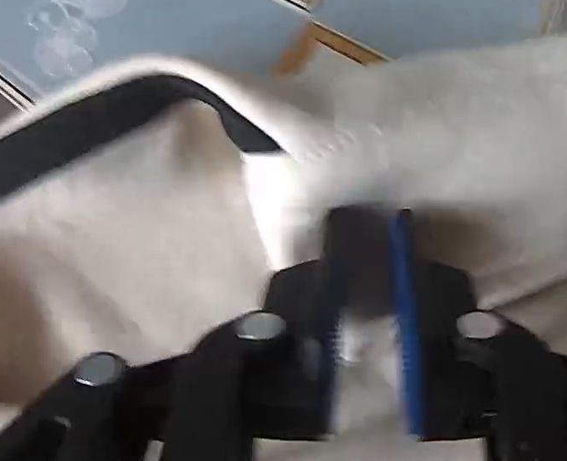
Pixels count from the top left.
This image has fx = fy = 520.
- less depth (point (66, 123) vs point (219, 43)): point (66, 123)
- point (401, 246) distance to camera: 10.7 centimetres
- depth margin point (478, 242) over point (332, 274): 2.6 centimetres
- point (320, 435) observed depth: 7.6 centimetres
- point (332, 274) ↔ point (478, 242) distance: 4.7 centimetres
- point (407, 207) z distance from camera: 12.4 centimetres
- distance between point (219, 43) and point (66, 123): 6.1 centimetres
